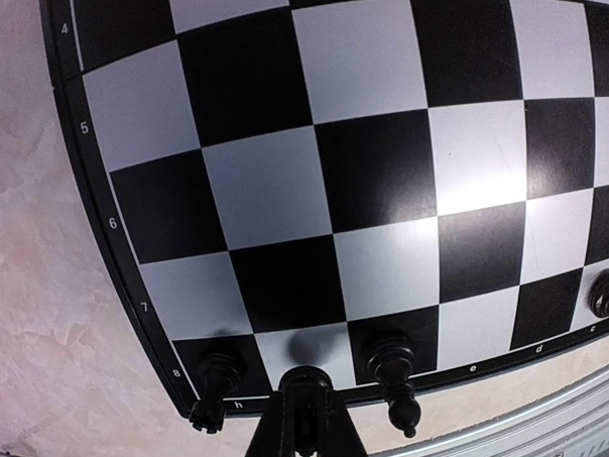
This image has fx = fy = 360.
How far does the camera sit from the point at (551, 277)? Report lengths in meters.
Close to 0.109 m.
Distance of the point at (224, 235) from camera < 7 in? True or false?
true
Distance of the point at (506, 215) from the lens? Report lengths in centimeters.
Its depth is about 10.0 cm.
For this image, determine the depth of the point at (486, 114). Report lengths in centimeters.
It's roughly 8.9 cm from the lens.
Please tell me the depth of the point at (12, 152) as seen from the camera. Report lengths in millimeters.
Its depth is about 110 mm.
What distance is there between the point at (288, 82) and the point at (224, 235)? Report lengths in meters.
I get 0.048 m.
